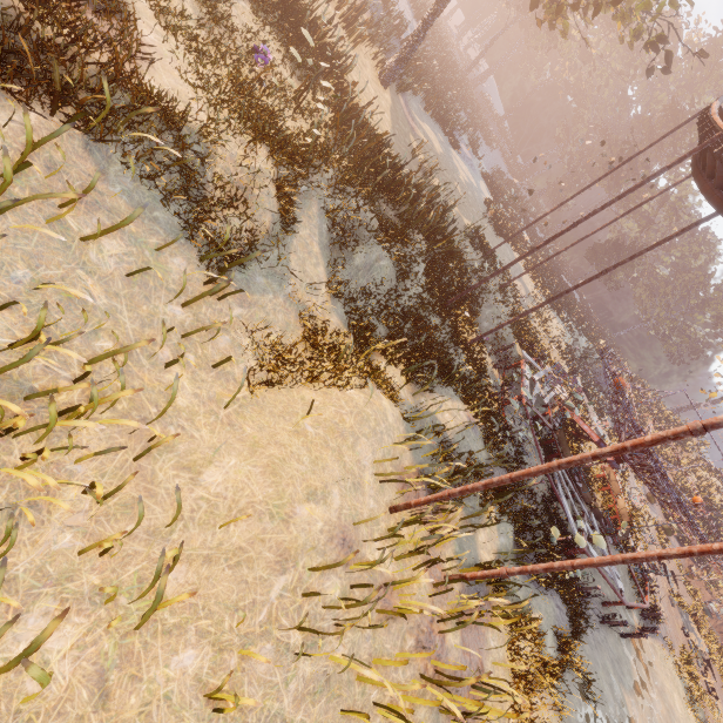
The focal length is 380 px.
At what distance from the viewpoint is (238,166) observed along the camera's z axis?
7.99m

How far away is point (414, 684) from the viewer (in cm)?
533

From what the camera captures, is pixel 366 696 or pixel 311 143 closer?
pixel 366 696

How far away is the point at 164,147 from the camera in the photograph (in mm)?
6091

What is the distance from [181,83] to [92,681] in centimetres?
957

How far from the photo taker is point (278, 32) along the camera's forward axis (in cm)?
1217

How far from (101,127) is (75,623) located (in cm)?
643

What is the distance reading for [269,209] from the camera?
829 centimetres

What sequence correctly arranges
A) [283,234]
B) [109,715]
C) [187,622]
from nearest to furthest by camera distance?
[109,715] → [187,622] → [283,234]

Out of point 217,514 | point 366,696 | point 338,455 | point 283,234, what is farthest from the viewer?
point 283,234

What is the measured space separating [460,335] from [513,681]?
39.4 feet

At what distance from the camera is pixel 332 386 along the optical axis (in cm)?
840

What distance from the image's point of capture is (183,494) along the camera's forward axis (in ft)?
17.2

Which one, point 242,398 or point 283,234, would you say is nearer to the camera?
point 242,398

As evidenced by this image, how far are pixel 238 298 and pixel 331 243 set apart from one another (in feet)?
13.0

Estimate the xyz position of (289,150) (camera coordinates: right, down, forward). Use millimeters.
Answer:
(-1782, -5195, 9321)

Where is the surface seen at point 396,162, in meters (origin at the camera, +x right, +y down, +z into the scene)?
(1.53, -8.83, 16.80)

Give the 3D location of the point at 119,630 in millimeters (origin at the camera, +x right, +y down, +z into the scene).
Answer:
(-2647, 2942, 4048)

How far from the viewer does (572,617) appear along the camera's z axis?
1254 cm

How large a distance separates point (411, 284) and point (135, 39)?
9.34 metres

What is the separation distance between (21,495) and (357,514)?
4.86m

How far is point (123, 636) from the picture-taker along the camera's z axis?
4.04 meters

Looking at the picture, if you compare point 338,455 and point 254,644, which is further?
point 338,455
